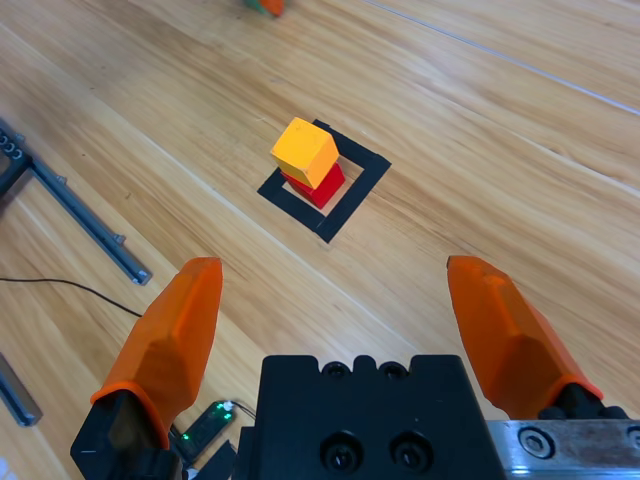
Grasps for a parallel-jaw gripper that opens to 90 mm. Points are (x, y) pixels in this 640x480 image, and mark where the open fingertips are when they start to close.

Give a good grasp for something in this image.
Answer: [[268, 164], [353, 158]]

